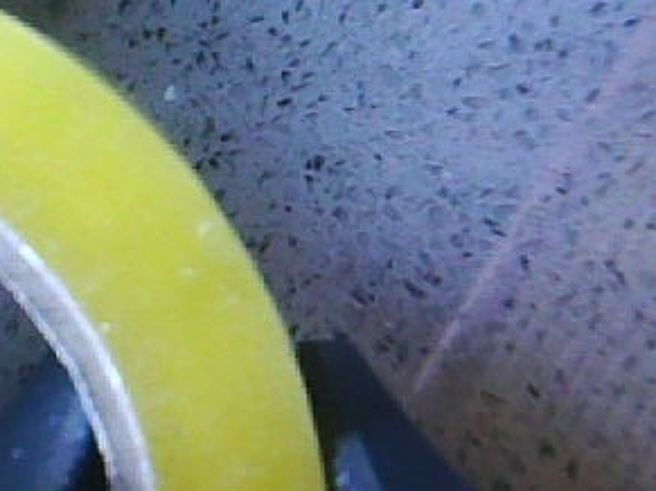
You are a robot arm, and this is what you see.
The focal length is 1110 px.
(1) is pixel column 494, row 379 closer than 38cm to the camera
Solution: Yep
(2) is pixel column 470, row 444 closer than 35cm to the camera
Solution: Yep
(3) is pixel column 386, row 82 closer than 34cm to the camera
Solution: Yep
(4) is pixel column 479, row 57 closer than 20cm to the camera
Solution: Yep
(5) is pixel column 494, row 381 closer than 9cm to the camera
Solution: Nope
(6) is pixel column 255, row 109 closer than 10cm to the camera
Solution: Nope
